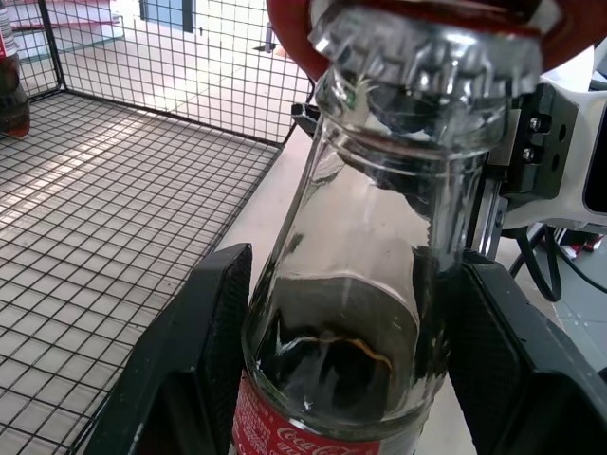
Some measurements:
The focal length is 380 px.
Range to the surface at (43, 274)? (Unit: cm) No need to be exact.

22 centimetres.

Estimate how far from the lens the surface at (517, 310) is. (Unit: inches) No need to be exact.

3 inches.

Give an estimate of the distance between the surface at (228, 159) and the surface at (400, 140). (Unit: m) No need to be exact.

0.31 metres.

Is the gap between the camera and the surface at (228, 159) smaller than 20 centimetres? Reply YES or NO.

NO.

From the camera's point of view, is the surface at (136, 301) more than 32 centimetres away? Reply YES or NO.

NO.

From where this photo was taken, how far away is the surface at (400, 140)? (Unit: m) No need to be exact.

0.07 metres.

